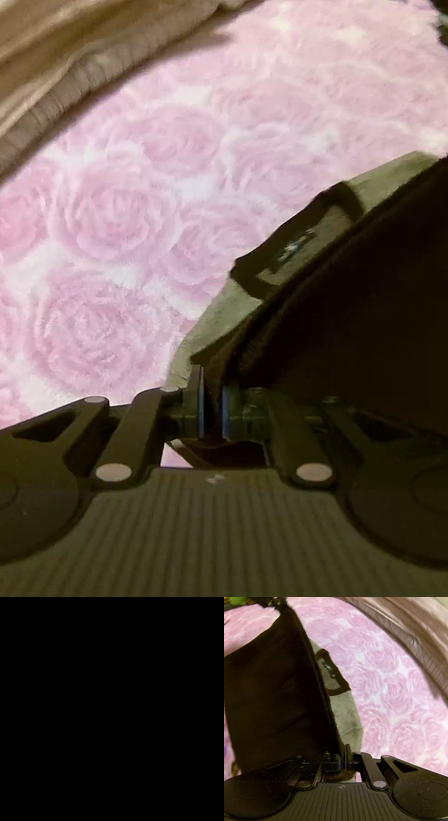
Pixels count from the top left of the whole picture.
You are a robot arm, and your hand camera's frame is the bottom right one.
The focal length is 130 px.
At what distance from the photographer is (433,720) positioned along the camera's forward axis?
27.1 cm

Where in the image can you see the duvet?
(428, 634)

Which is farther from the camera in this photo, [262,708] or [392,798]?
[262,708]

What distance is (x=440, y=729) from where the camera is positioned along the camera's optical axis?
266mm

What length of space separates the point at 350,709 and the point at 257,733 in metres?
0.177

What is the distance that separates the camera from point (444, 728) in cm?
27.0

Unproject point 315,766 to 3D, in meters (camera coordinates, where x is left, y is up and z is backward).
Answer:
(0.014, -0.036, -0.075)

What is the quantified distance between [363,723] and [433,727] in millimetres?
209

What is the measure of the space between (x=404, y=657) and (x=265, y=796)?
44.2 centimetres

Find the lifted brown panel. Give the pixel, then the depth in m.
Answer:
[272,693], 0.216 m

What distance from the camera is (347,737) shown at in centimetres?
21.7

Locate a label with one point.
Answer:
(331, 672)

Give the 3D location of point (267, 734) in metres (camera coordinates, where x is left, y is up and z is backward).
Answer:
(0.117, -0.041, -0.194)

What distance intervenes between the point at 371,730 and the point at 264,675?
238 millimetres

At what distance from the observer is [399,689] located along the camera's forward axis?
286mm

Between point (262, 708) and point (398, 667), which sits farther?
point (398, 667)

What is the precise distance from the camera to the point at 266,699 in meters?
0.214

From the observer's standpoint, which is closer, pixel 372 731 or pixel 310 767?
pixel 310 767

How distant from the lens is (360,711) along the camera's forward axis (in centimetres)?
24.4

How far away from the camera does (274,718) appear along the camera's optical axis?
0.202 metres
